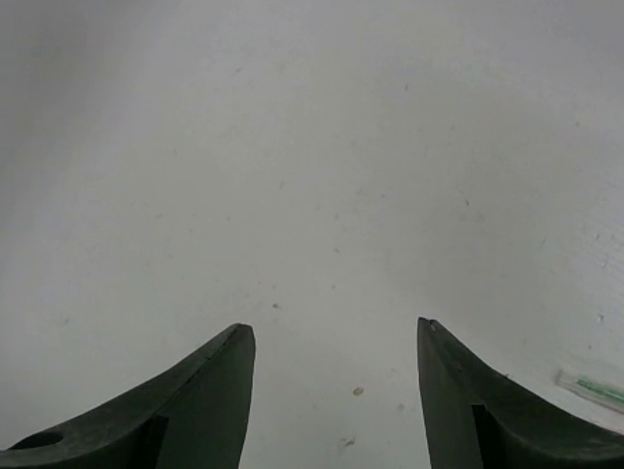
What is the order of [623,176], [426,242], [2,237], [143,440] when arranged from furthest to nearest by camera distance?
[2,237] > [426,242] > [623,176] > [143,440]

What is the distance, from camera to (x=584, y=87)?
0.898 ft

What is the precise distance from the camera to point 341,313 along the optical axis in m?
0.30

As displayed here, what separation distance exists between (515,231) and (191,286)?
19.8 centimetres

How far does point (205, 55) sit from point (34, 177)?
0.17m

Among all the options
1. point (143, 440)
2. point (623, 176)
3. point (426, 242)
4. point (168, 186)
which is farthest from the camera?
point (168, 186)

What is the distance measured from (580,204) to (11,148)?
0.43 m

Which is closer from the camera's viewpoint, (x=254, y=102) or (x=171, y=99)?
(x=254, y=102)

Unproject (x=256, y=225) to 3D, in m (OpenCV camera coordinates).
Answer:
(-0.033, -0.005, 0.341)

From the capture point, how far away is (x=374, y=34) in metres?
0.34

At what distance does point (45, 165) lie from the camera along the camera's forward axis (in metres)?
0.44

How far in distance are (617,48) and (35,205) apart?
0.41 meters

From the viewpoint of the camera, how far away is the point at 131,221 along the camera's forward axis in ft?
1.27

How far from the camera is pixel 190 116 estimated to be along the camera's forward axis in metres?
0.39

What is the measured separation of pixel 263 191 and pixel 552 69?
178 millimetres

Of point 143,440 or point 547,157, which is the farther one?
point 547,157

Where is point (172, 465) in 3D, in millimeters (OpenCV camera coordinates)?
(-21, 35, 82)

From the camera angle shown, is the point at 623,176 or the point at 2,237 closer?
the point at 623,176

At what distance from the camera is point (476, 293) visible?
0.27 m

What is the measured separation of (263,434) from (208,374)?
0.22 m

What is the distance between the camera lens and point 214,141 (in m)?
0.37

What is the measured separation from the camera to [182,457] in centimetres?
8.7

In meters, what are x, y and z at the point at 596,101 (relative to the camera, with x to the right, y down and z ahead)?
(0.143, -0.067, 0.269)
